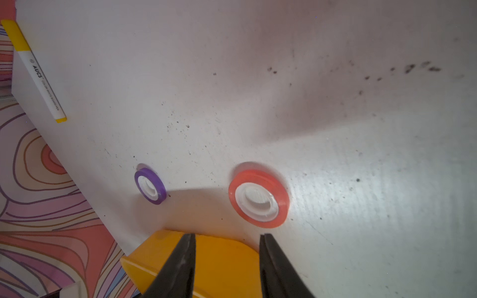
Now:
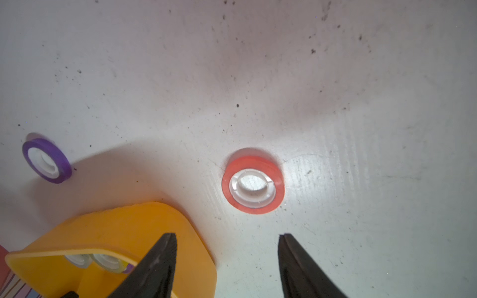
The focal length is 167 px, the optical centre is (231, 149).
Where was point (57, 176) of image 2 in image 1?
[156, 199]
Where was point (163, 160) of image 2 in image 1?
[252, 209]
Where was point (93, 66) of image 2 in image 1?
[201, 123]
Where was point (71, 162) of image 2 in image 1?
[167, 190]
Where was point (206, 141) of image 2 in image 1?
[305, 203]
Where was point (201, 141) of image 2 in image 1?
[298, 202]
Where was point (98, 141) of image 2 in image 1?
[193, 180]
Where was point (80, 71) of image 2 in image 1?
[188, 126]
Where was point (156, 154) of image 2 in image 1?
[245, 202]
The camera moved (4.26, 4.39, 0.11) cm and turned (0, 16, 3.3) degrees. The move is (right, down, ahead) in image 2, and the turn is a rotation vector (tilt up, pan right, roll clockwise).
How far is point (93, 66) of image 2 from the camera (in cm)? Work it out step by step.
Match in image 1: (201, 123)
Lens distortion: small, but non-square pixels can throw off triangulation
Estimated depth ≈ 13.4 cm
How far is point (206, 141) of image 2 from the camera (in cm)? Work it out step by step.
Match in image 1: (305, 203)
Lens distortion: small
Corrected for the turn = (305, 203) rotated by (0, -16, -3.3) degrees = (257, 196)
Disparity in y = 196 - 141 = 55 px
Pixels from centre = 196 - 149 = 47 px
Depth = (focal length × move down - pixels from centre × move ahead) / disparity = (167 × 4.39 - 47 × 0.11) / 55 = (733.13 - 5.17) / 55 = 727.96 / 55 = 13.2 cm
